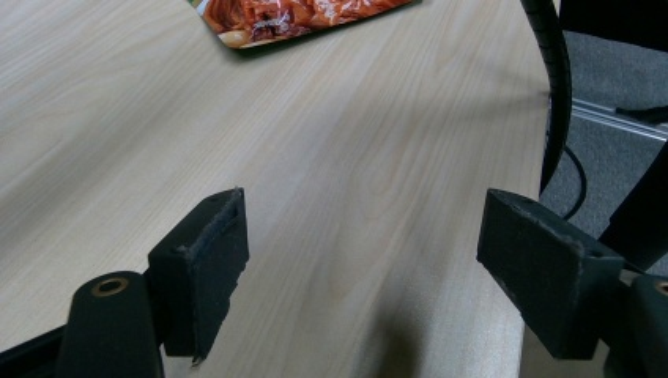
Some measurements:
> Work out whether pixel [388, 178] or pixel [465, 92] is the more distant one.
Pixel [465, 92] is farther.
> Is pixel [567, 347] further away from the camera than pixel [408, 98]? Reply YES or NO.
NO
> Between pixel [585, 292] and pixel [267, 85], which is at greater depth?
pixel [267, 85]
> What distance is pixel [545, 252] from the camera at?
It's roughly 75 millimeters from the lens.
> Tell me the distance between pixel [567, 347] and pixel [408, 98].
Approximately 152 millimeters.
